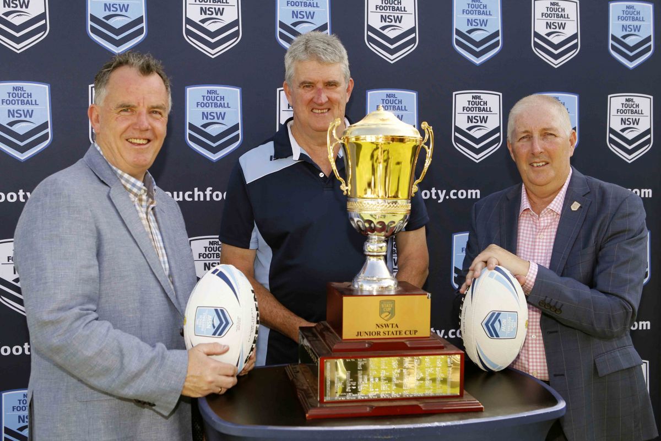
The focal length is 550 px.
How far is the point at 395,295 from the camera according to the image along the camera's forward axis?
48.1 inches

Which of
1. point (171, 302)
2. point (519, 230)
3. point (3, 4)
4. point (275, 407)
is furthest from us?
point (3, 4)

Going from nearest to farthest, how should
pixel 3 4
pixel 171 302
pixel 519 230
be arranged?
1. pixel 171 302
2. pixel 519 230
3. pixel 3 4

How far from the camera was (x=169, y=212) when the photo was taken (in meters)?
1.63

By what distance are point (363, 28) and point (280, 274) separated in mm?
1231

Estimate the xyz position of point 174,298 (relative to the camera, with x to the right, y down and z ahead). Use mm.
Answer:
(-403, 201, 1429)

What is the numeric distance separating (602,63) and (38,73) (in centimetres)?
257

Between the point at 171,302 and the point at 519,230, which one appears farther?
the point at 519,230

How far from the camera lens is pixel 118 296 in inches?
52.2

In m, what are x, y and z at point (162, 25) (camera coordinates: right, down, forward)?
(-0.73, -0.85, 2.41)

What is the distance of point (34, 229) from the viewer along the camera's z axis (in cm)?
123

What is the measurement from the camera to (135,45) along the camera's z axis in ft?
7.86

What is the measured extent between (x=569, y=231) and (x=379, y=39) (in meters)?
1.30

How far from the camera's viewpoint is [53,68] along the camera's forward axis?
92.4 inches

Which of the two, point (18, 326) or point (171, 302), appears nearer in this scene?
point (171, 302)

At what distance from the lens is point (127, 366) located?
3.92 ft

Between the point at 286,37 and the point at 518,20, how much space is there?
1.10m

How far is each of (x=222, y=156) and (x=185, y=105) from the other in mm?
273

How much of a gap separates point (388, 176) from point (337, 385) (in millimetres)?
479

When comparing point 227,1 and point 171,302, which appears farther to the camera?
point 227,1

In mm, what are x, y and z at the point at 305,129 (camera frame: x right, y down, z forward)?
(-89, -331, 2012)

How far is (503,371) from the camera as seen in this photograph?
148cm

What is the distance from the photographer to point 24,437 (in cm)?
242
